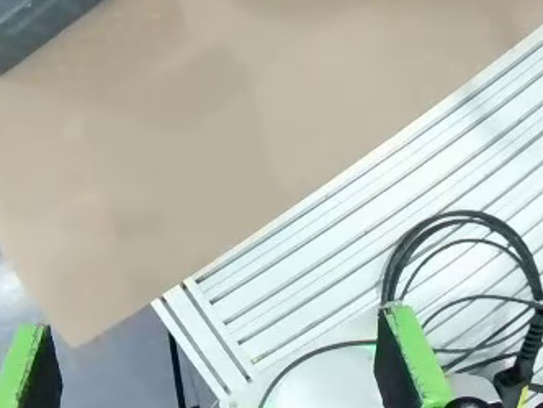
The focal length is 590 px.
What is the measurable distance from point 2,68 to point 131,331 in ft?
3.534

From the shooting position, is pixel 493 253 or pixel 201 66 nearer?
pixel 201 66

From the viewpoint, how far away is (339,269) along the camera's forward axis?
0.687 metres

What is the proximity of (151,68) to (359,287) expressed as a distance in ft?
1.162

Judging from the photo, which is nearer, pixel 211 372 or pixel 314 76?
pixel 314 76

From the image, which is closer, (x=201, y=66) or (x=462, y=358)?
(x=201, y=66)

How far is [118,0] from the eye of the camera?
0.500 m

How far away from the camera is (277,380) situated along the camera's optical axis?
2.278ft

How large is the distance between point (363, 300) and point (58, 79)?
42.3 centimetres

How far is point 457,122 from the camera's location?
671 mm

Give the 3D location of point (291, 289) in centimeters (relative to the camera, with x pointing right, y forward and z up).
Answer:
(2.5, 68.7, -9.9)

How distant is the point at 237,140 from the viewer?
0.521 meters

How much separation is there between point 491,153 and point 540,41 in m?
0.154

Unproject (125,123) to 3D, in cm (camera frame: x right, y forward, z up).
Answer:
(-13.1, 51.4, 7.1)

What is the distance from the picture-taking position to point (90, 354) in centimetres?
145.8

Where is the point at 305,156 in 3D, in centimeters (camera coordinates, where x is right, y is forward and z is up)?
(3.0, 52.5, 4.2)

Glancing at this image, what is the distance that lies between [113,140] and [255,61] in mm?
146

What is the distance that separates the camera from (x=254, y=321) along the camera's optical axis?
0.690 meters

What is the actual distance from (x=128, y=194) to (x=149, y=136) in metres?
0.056

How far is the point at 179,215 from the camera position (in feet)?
1.730

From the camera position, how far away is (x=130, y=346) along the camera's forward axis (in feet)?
4.791
